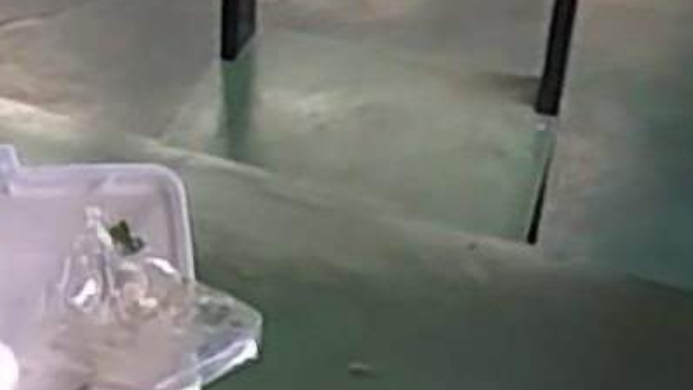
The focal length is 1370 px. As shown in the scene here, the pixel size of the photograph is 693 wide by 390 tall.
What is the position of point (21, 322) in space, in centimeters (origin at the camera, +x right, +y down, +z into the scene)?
(-14.7, 5.8, 61.1)

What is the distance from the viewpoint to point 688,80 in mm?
2079

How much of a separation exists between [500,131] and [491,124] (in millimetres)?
14

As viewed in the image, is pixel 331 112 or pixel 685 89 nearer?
pixel 331 112

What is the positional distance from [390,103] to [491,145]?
0.101m

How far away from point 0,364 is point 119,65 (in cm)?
157.8

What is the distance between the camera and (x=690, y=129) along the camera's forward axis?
2.079 meters

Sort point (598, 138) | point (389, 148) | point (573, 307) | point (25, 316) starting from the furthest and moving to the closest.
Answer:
point (598, 138) → point (389, 148) → point (573, 307) → point (25, 316)

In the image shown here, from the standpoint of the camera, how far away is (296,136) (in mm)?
1218

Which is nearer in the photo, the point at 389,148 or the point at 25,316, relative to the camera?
the point at 25,316

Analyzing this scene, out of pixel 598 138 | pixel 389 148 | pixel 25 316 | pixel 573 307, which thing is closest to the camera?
pixel 25 316

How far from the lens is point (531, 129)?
48.41 inches

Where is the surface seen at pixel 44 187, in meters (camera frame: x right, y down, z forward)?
(-0.134, -0.004, 0.602)

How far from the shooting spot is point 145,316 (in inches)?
18.34

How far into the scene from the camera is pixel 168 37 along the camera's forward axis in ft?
7.041

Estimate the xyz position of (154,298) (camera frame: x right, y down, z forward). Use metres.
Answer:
(-0.066, 0.036, 0.467)

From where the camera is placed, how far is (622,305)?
0.676 m

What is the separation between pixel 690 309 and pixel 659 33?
1523 mm

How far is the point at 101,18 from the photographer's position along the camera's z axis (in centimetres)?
219.7

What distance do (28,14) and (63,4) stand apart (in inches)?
2.38

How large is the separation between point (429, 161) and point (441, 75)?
0.435 ft

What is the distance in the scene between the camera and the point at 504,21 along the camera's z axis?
2245 mm
